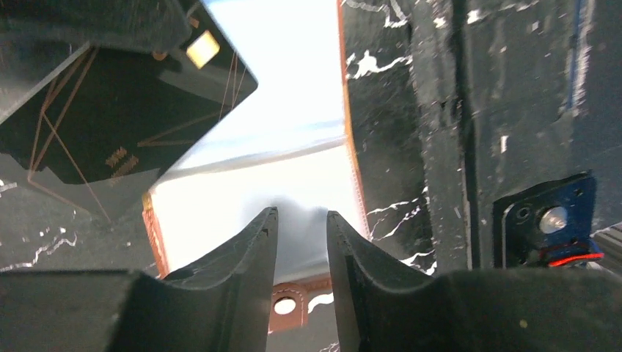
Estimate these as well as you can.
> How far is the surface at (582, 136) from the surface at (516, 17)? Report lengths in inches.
The distance of the surface at (582, 136) from the surface at (516, 17) is about 3.6 in.
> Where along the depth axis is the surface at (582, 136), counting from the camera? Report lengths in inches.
The image puts the surface at (582, 136) at a depth of 7.7 in.
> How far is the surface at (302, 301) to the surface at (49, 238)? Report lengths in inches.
Measured point to point, the surface at (302, 301) and the surface at (49, 238) are 5.3 in apart.
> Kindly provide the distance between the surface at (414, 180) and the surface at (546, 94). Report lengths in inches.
As the crow flies, the surface at (414, 180) to the surface at (546, 94) is 3.6 in.
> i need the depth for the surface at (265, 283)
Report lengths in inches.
The image puts the surface at (265, 283) at a depth of 4.1 in.
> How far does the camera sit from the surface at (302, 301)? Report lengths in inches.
Seen from the camera, the surface at (302, 301) lies at a depth of 7.3 in.
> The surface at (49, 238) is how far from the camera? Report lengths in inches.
In camera coordinates, the surface at (49, 238) has a depth of 5.9 in.
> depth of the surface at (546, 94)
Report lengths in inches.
The surface at (546, 94) sits 7.1 in from the camera.
